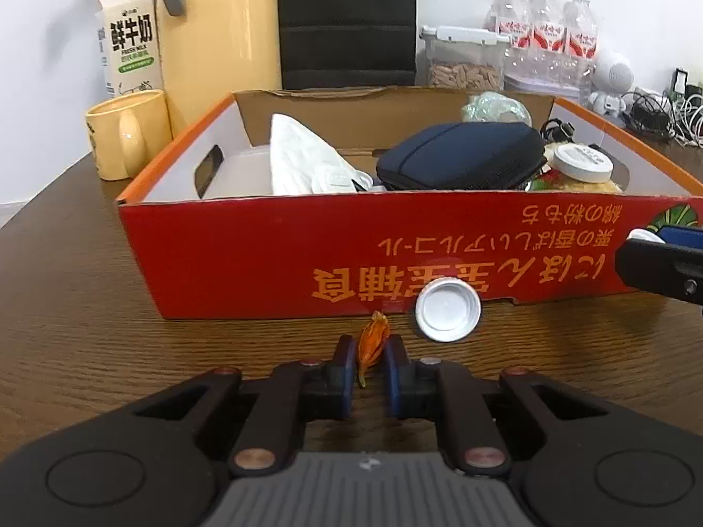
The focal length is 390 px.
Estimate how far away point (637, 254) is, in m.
0.121
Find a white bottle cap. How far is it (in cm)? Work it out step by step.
Pixel: (447, 309)
Opposite edges: (441, 342), (454, 277)
Apparent span = √((454 − 441)² + (342 − 277)²) = 66 px
True span ≈ 3.0 cm
Depth = focal length × true span / apparent span = 390 × 3.0 / 66 = 17.7 cm
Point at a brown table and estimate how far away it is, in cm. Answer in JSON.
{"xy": [58, 316], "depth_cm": 18.3}
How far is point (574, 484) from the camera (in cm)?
4.7
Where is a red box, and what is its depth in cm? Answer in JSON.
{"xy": [279, 253], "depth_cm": 16.4}
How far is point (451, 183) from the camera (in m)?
0.184
